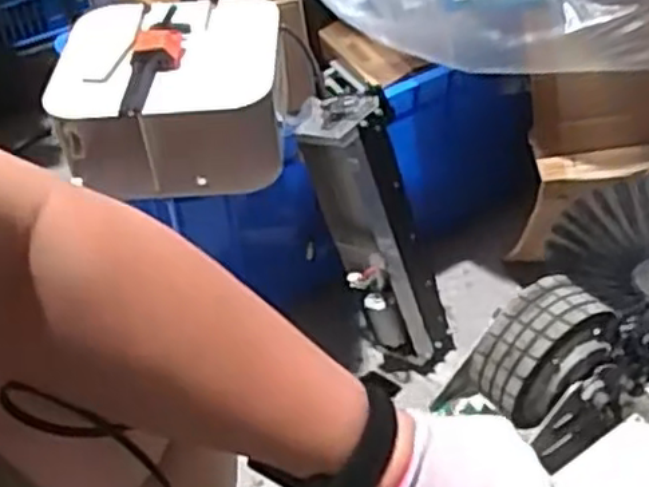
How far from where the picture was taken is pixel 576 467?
0.612 m

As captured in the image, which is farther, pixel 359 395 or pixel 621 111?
pixel 621 111

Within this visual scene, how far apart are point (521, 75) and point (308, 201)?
1.019ft

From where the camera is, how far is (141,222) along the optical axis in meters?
0.421

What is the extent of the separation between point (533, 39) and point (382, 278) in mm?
334

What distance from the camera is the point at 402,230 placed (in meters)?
1.023

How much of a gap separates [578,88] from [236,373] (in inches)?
28.41

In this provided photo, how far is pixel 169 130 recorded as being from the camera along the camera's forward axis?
88.3 centimetres

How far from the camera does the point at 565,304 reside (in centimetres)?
68.9

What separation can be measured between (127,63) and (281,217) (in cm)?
31.2

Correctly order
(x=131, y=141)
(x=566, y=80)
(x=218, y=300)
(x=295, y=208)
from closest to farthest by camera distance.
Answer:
1. (x=218, y=300)
2. (x=131, y=141)
3. (x=566, y=80)
4. (x=295, y=208)

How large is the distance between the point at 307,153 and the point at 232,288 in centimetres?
55.8

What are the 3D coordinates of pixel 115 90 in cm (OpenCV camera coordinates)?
(-22.2, -16.3, 91.6)

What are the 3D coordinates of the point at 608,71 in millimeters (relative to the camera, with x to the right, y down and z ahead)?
(327, -198, 984)

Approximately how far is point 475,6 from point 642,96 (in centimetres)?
22.4

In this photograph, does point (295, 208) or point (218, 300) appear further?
point (295, 208)

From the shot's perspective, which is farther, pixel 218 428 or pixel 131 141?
pixel 131 141

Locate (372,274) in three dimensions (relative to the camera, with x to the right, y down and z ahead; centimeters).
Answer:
(5.8, 3.8, 102.5)

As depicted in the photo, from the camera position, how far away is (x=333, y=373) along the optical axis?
1.479ft

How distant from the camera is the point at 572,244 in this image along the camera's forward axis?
78.3 centimetres

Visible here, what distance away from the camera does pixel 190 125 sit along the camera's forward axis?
2.875 ft

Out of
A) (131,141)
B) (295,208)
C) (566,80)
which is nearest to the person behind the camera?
(131,141)

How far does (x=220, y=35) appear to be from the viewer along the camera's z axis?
101.9cm
